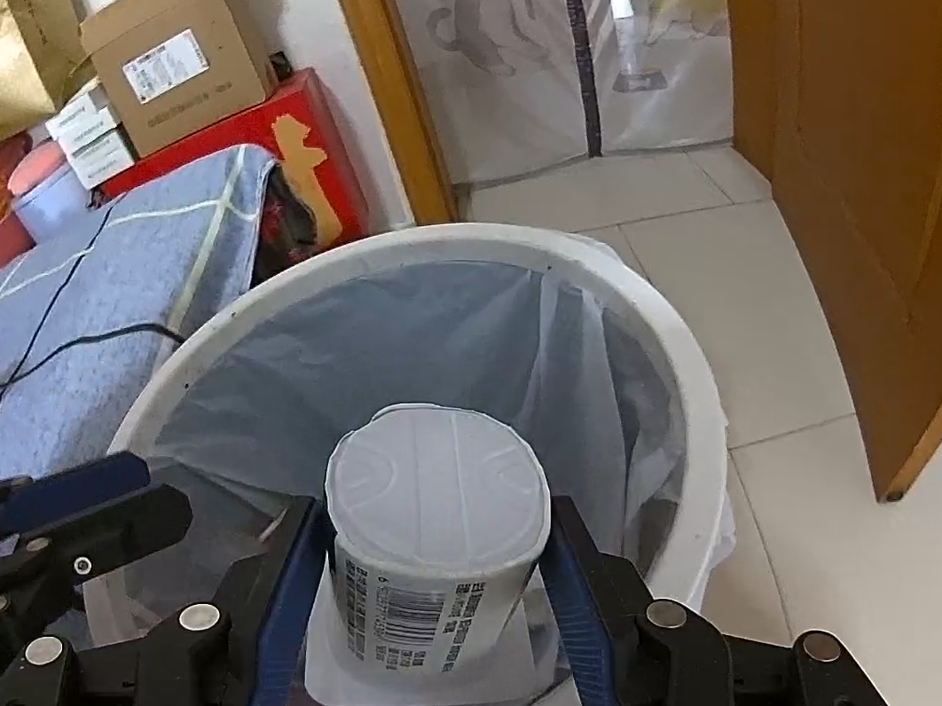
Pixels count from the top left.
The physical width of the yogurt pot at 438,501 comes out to four centimetres.
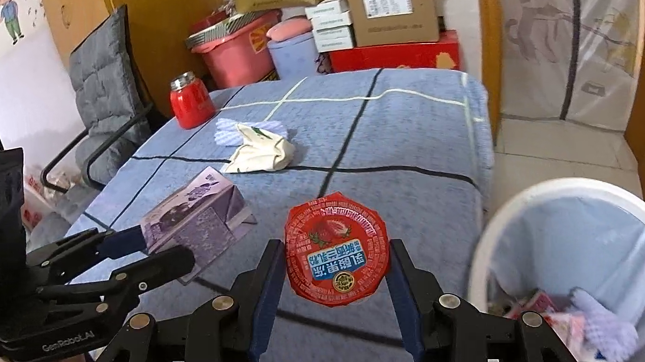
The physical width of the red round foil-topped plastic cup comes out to four centimetres.
